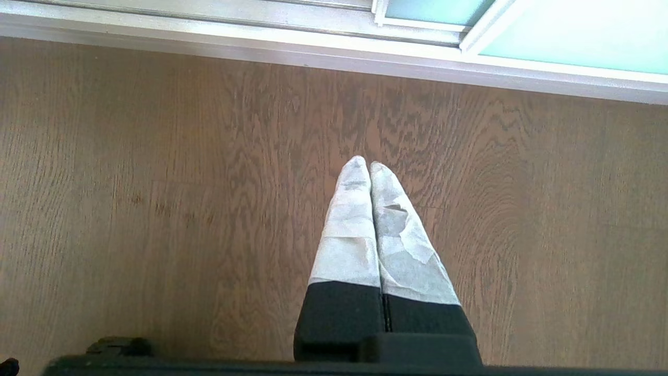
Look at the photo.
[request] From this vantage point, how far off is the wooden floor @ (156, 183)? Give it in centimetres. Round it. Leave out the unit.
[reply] 58
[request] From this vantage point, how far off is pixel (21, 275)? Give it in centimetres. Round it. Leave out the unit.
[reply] 58
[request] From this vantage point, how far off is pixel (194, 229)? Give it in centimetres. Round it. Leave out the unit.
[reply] 58
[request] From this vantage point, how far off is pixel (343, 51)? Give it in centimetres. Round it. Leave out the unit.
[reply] 53
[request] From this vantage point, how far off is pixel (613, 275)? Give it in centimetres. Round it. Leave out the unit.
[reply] 61
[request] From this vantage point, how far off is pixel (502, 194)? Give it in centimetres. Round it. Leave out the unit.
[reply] 60
